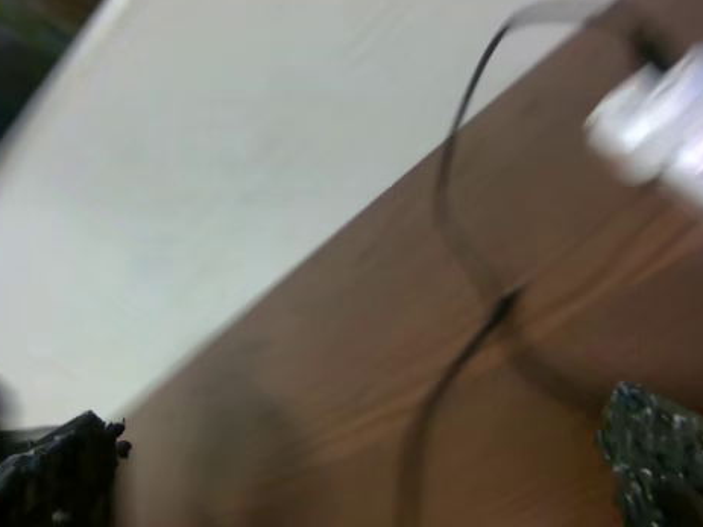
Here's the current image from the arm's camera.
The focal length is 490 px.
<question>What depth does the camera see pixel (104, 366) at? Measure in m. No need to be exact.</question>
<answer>Its depth is about 0.78 m.</answer>
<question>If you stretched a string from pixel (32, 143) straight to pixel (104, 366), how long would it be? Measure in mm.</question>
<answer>Estimated: 369 mm.</answer>
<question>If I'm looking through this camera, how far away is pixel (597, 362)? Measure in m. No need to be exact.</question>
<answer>Roughly 0.26 m from the viewpoint.</answer>
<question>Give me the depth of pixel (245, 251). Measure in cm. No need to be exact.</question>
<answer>66 cm from the camera.</answer>
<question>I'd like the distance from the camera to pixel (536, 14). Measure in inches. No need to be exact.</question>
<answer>Around 20 in.</answer>
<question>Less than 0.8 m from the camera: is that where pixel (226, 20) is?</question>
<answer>Yes</answer>
